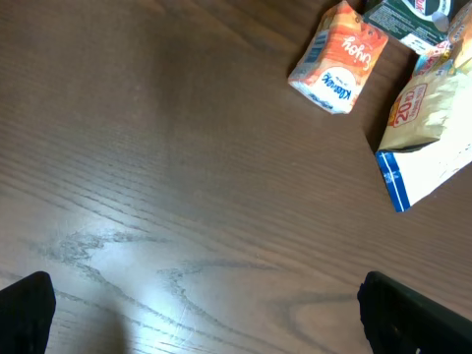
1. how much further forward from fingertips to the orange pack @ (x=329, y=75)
186mm
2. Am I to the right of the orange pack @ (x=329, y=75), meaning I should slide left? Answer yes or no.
no
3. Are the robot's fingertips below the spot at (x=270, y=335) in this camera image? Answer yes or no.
no
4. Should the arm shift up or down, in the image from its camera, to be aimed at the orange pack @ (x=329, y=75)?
up
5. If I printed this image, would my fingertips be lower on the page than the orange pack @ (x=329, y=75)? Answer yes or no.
yes
